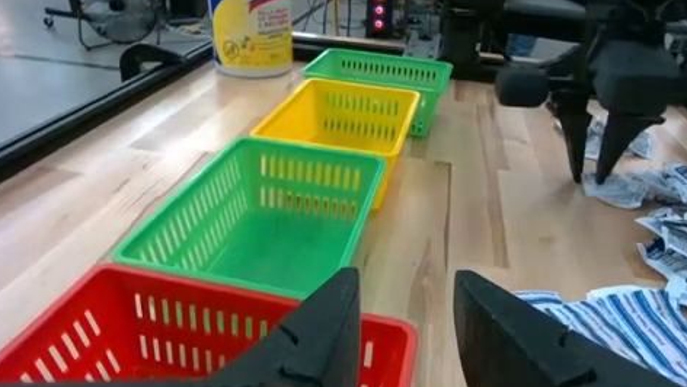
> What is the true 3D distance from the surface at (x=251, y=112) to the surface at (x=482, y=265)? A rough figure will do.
~33cm
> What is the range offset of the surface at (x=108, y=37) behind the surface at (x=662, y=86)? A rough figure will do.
~272cm
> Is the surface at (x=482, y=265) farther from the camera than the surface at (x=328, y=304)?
yes
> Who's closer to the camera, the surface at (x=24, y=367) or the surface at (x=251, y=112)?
the surface at (x=24, y=367)
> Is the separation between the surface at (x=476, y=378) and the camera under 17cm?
yes
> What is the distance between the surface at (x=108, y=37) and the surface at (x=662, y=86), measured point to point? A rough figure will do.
~332cm
